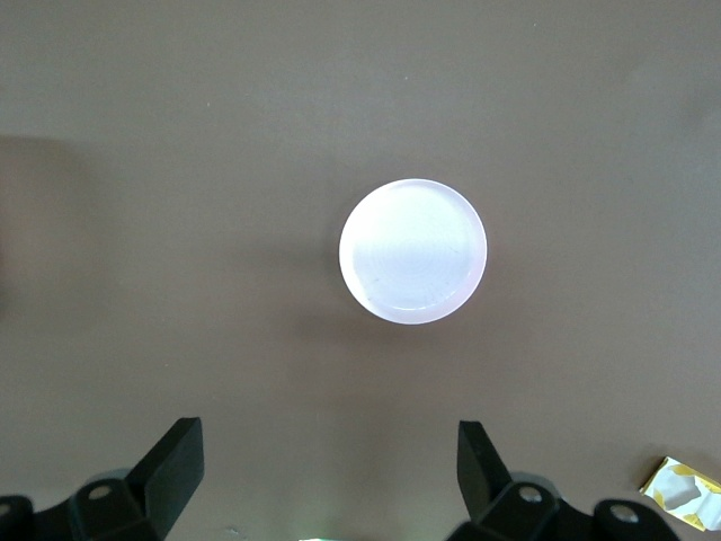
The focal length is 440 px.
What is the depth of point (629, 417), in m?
0.62
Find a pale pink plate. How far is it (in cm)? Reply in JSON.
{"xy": [414, 253], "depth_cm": 56.4}
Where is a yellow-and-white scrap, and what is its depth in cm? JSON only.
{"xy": [682, 490], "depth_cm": 63.1}
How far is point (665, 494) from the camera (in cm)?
63.3
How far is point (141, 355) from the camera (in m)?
0.60
